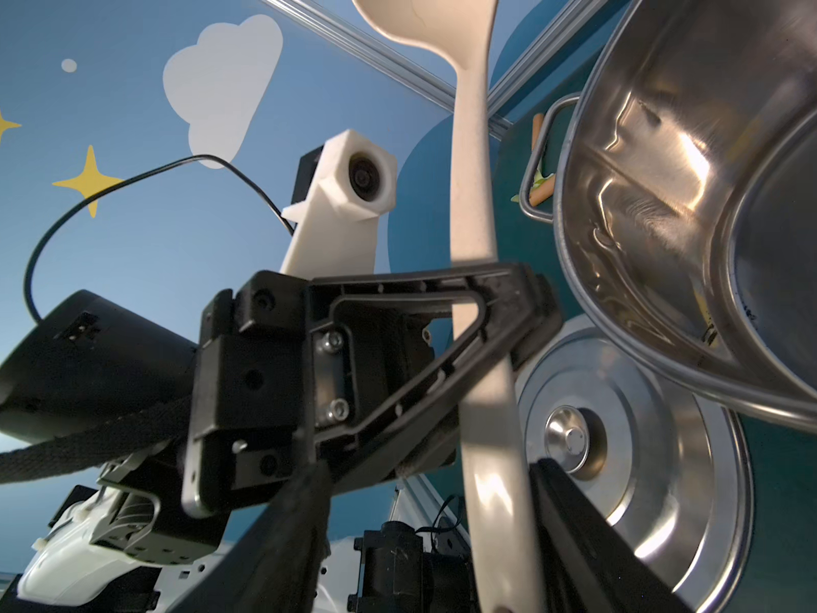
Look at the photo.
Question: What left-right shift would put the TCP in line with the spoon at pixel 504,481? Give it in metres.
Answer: right 0.018 m

